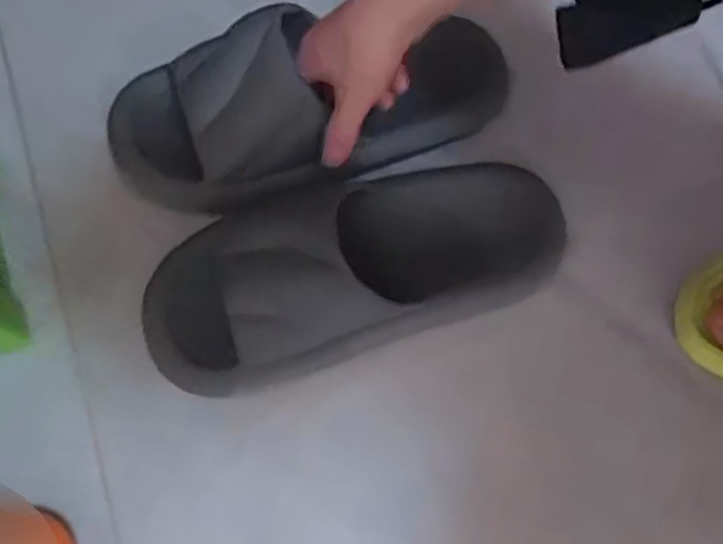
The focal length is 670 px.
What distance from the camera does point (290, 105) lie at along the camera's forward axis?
490mm

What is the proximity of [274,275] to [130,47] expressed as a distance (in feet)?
0.890

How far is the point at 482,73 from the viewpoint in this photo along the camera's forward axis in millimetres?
540

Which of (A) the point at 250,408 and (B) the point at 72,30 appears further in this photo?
(B) the point at 72,30

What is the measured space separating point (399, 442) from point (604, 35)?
29.8 cm

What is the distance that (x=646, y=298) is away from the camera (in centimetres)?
50.8

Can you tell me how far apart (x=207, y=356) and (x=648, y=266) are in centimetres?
33.5

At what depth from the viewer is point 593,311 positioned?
0.505 metres

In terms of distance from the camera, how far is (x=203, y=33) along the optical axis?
0.583 meters

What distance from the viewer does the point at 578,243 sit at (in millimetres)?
518

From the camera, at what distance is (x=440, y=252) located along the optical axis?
1.593ft

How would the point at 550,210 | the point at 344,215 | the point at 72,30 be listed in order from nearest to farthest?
the point at 344,215, the point at 550,210, the point at 72,30

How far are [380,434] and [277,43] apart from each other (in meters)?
0.285

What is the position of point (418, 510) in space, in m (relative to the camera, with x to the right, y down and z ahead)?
(0.042, 0.175, 0.481)

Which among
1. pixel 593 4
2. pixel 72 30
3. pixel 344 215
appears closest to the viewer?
pixel 593 4

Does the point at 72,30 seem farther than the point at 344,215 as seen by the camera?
Yes

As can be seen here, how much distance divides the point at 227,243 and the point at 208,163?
2.70 inches

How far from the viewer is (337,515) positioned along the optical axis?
47.7cm

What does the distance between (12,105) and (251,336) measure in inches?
11.81

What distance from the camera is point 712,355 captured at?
0.475m

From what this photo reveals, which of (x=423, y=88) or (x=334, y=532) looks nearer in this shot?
(x=334, y=532)

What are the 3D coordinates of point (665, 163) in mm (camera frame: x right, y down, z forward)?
(239, -84, 535)

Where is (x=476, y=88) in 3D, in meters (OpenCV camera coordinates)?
(0.089, -0.140, 0.538)
